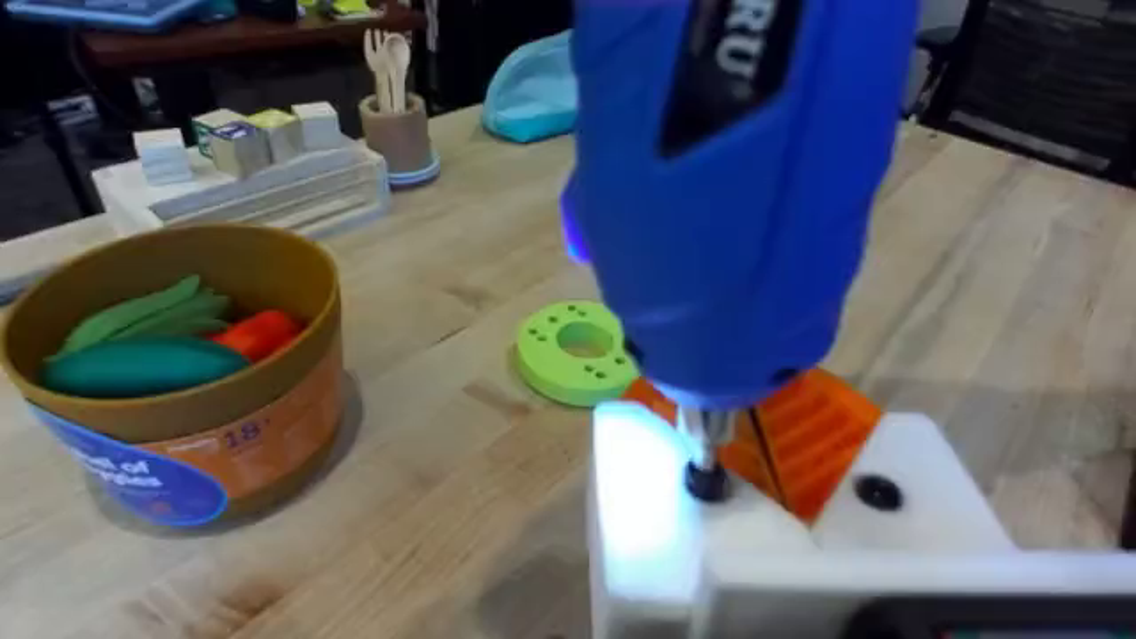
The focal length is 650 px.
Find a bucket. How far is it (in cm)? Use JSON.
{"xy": [199, 453], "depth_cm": 27.2}
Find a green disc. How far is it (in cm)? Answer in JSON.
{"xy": [577, 370], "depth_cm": 39.5}
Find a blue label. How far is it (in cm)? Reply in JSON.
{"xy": [160, 487], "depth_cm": 28.0}
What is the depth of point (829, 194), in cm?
10.9
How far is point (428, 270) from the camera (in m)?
0.50
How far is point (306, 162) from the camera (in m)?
0.52
